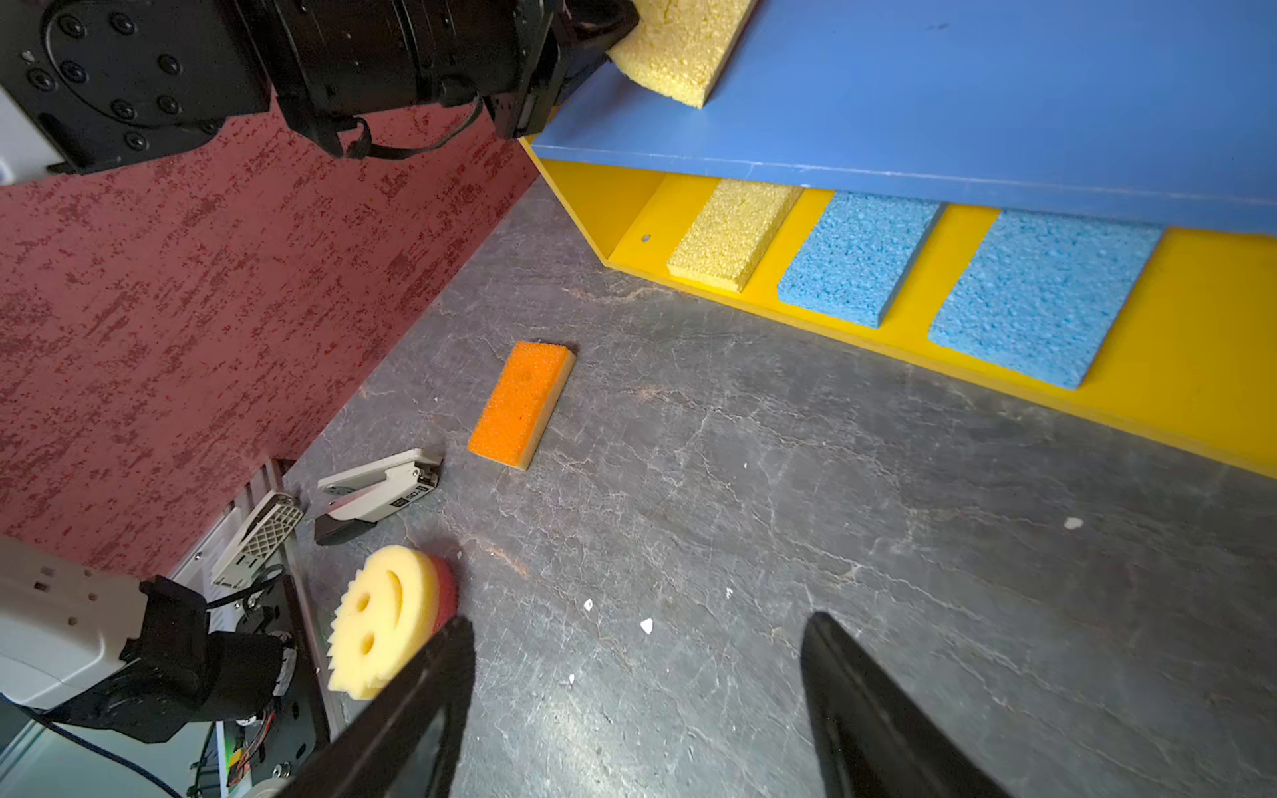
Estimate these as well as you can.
Q: Find the distance between the pale yellow sponge located at (x=720, y=251) and the camera.
A: 38.4 centimetres
Q: How long is the orange sponge located at (x=539, y=367), as best you can tell?
A: 11.6 centimetres
Q: Estimate the distance from the camera to the orange sponge located at (x=539, y=367).
A: 43.3 centimetres
